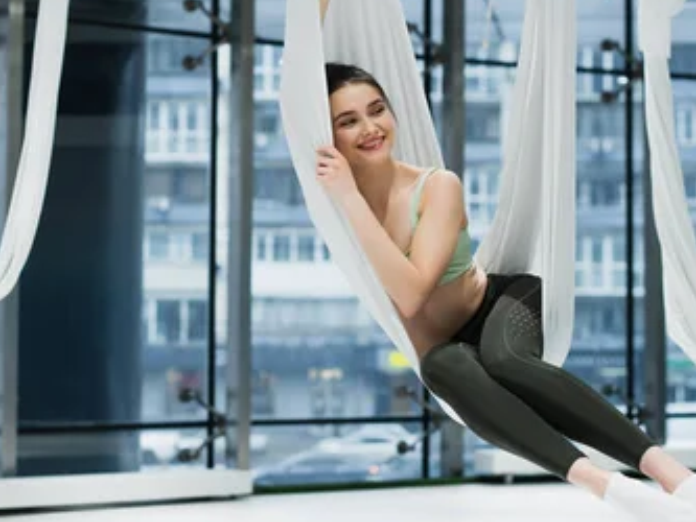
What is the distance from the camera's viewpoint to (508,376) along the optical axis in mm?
4393

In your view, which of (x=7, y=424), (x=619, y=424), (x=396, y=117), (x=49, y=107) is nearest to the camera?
(x=619, y=424)

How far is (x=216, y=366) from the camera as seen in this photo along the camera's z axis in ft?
34.7

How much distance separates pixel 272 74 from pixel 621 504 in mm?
7296

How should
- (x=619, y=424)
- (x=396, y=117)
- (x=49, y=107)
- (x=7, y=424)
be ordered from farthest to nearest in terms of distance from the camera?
(x=7, y=424) → (x=49, y=107) → (x=396, y=117) → (x=619, y=424)

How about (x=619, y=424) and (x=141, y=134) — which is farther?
(x=141, y=134)

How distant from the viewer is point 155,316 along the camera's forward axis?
1033cm

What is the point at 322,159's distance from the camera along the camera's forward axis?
4.63 metres

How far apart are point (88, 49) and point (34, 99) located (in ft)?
9.54

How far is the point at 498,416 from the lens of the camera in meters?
4.29

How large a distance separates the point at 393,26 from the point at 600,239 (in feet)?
23.0

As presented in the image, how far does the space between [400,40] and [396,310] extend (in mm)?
923

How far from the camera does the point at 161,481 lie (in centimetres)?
977

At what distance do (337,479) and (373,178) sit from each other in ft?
20.8

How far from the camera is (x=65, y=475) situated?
32.3ft

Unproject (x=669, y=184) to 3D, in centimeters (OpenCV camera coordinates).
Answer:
(131, -31, 705)

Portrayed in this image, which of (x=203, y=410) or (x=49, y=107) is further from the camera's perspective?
(x=203, y=410)

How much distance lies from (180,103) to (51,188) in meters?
0.99

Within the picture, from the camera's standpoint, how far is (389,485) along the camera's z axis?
430 inches

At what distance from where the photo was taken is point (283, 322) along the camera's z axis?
11.0 m

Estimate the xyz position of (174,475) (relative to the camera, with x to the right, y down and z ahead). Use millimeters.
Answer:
(-990, 1223, 9835)

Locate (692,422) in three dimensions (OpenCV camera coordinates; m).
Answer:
(2.42, 1.14, 12.25)
